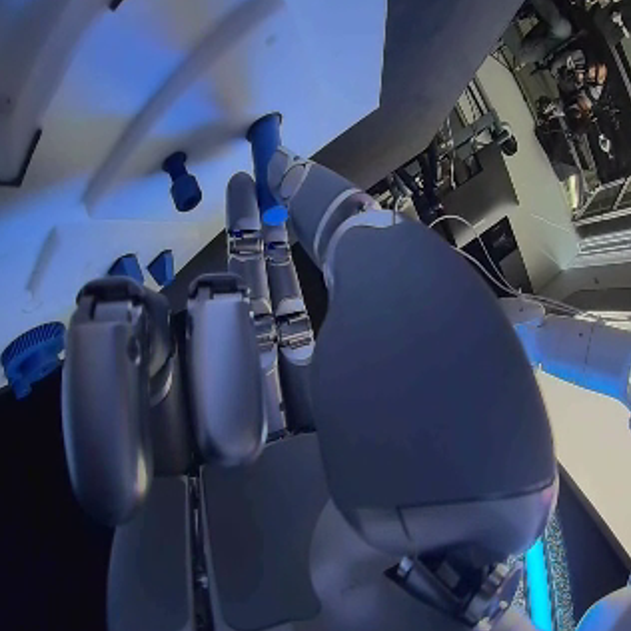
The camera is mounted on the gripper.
> In the actual world, the point at (396, 50) is how far from the point at (220, 96)?
5.1 inches.
> How far from the camera would you say the point at (528, 228) is?
94.3 inches.
> How long would a straight line from the point at (106, 128) to the point at (298, 74) be?
3.6 inches.
> Which is more close to camera, the point at (156, 56) or the point at (298, 74)?
The point at (156, 56).
> From the camera, how far is the point at (136, 264)?
6.1 inches.
> How far away from the viewer does the point at (220, 96) sit?
3.6 inches.
